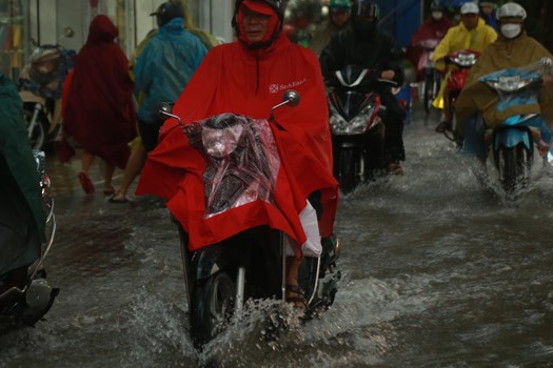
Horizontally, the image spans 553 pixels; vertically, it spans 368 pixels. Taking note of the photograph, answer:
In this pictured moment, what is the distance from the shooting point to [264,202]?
636 cm

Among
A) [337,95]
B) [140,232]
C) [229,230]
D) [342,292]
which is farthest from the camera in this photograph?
[337,95]

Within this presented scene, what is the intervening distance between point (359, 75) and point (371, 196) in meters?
1.10

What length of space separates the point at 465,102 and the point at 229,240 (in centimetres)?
689

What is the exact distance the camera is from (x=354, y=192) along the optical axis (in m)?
13.4

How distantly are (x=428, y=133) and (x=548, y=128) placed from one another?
8.24 meters

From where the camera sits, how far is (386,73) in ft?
43.0

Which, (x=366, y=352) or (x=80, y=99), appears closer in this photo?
(x=366, y=352)

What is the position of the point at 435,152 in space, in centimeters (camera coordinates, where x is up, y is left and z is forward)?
(36, -186, 1772)

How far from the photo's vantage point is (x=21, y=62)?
63.1ft

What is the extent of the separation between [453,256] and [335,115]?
3.53m

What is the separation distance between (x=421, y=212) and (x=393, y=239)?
1.50 meters

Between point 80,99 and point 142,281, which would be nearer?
point 142,281

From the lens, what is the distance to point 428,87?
2350 cm

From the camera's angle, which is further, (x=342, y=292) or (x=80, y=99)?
(x=80, y=99)

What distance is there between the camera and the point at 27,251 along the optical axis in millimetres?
6817

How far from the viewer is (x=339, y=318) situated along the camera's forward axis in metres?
7.57

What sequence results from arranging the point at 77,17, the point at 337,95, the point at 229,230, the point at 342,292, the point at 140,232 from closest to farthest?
the point at 229,230, the point at 342,292, the point at 140,232, the point at 337,95, the point at 77,17

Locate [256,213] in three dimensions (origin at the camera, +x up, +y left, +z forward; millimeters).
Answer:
(-127, 84, 6352)

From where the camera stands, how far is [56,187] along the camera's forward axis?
14.3 meters

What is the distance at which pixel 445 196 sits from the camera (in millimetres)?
13284

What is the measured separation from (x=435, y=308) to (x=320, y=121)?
1592 millimetres

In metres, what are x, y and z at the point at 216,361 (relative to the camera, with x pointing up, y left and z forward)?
(-0.75, 0.25, 6.37)
